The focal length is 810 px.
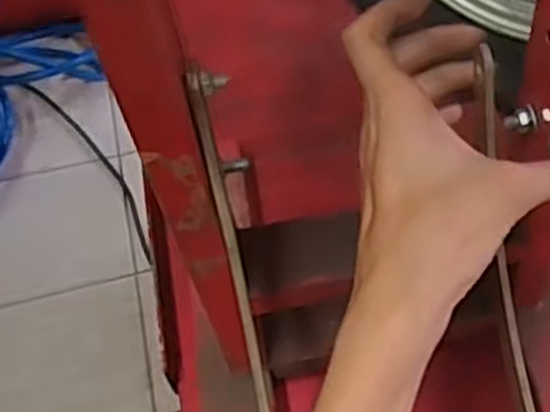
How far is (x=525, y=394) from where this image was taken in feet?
1.220

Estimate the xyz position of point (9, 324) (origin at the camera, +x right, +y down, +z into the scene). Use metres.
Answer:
(-0.298, 0.138, 1.064)

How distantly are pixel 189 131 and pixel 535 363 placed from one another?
25.3 centimetres

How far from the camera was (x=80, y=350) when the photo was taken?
1.028m

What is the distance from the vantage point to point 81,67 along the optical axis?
124.8 cm

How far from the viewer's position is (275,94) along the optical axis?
0.599m

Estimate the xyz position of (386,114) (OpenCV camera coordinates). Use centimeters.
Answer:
(4.6, -3.7, 32.5)

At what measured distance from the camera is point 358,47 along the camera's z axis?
1.140 ft

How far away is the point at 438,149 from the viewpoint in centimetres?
31.3

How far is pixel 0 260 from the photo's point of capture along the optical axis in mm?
1181

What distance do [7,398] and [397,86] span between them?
0.821 m

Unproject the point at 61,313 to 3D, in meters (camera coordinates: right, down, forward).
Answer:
(-0.237, 0.125, 1.045)

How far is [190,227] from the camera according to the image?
343mm

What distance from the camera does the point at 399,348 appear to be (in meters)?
0.286
